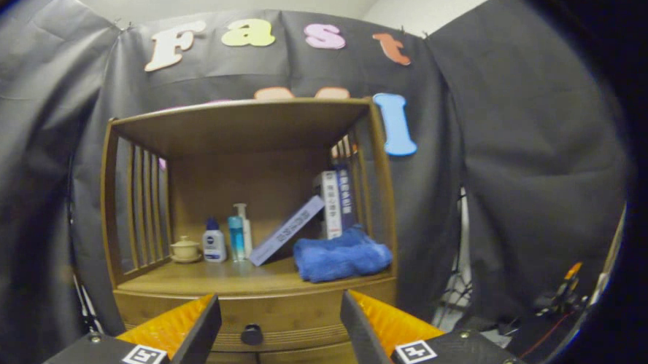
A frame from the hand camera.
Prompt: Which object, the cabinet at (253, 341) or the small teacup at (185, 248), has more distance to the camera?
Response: Between the cabinet at (253, 341) and the small teacup at (185, 248), the object deeper in the scene is the small teacup.

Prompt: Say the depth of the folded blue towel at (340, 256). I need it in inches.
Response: The camera's distance to the folded blue towel at (340, 256) comes out to 15.6 in.

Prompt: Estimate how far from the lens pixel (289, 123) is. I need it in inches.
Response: Along the camera's viewing axis, pixel (289, 123) is 21.7 in out.

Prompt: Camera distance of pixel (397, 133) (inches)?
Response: The range from the camera to pixel (397, 133) is 36.2 in.

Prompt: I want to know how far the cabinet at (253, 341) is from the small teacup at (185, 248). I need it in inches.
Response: Measured in 3D, the distance from the cabinet at (253, 341) to the small teacup at (185, 248) is 15.3 in.

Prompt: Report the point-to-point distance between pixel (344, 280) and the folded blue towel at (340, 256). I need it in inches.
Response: The distance from pixel (344, 280) to the folded blue towel at (340, 256) is 2.0 in.

